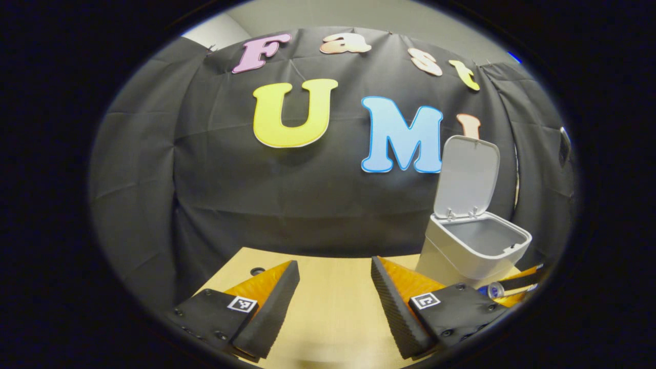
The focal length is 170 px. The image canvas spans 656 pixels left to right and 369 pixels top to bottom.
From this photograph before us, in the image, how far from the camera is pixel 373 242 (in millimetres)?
616

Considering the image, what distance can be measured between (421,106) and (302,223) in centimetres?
74.4

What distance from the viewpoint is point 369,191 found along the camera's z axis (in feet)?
1.913

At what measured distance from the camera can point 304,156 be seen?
1.900ft

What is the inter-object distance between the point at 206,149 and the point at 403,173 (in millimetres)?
835

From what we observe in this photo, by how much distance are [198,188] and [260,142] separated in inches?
15.43

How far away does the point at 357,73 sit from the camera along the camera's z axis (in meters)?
0.516

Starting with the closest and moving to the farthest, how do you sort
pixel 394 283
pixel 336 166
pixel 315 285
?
pixel 394 283, pixel 315 285, pixel 336 166

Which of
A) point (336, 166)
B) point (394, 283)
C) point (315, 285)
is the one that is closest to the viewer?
point (394, 283)

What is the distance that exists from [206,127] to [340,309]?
0.920m

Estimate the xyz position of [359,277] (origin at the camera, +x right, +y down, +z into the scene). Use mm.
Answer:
(103, 326, 458)

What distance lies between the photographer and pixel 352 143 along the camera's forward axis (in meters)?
0.575

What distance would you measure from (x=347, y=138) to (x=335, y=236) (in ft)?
1.386

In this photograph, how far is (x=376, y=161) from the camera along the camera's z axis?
561mm

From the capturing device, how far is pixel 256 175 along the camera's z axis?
0.583m

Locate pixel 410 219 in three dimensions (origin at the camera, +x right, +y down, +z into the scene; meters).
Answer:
(0.339, 0.144, 0.607)

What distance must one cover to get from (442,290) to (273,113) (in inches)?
27.12

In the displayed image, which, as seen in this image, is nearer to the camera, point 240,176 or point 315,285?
point 315,285

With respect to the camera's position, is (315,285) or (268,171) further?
(268,171)

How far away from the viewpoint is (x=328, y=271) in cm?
49.3

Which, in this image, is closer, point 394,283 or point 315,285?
point 394,283

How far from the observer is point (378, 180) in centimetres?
58.3

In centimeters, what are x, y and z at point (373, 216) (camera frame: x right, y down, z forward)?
(17.5, 11.8, 60.2)
